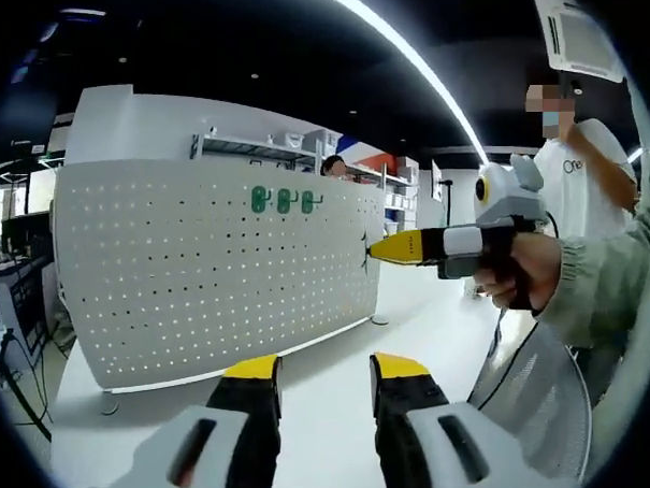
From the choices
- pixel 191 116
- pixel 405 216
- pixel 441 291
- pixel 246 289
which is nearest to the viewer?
pixel 246 289

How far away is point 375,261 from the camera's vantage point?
2.012 ft

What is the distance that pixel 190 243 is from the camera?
0.296 metres

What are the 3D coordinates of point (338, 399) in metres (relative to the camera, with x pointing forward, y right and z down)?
(0.314, 0.024, 0.257)

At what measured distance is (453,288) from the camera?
2.988ft

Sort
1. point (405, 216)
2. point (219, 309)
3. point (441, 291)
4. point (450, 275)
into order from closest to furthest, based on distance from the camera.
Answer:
point (450, 275) < point (219, 309) < point (441, 291) < point (405, 216)

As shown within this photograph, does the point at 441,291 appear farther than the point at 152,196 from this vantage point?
Yes

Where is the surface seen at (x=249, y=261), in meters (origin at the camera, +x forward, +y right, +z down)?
(0.368, -0.126, 0.029)

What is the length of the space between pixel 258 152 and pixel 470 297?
2746 mm

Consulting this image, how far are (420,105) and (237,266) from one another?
3.784 meters

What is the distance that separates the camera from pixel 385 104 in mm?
2999

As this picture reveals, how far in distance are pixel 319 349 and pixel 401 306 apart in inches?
14.89

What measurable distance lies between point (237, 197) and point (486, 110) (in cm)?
405.5

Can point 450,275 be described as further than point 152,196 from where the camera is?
No

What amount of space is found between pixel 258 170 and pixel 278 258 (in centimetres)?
16.0

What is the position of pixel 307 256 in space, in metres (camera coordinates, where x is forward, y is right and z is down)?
(0.450, -0.034, 0.024)

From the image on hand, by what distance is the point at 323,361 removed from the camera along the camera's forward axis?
0.424 metres

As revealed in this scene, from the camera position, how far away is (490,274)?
16.8cm

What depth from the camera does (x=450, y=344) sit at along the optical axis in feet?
1.539

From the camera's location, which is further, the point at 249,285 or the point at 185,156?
the point at 185,156

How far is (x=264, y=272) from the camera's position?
389mm

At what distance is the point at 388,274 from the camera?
3.781 feet

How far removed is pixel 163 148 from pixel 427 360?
9.705 ft
